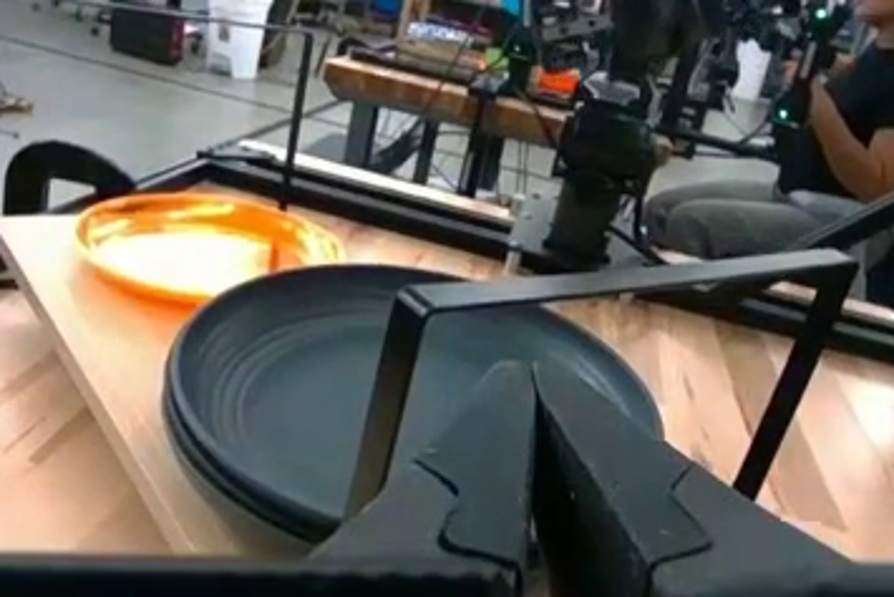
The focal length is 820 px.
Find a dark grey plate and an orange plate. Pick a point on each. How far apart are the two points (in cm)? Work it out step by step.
Dark grey plate: at (275, 348), depth ≈ 36.5 cm
Orange plate: at (175, 245), depth ≈ 51.4 cm
Gap across the image ≈ 10.9 cm
Depth gap = 51.4 - 36.5 = 14.9 cm
Total distance = √(gap across the image² + depth gap²) = √(10.9² + 14.9²) = 18.5 cm
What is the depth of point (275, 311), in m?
0.384
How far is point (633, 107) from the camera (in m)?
0.700
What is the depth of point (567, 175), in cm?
74.5
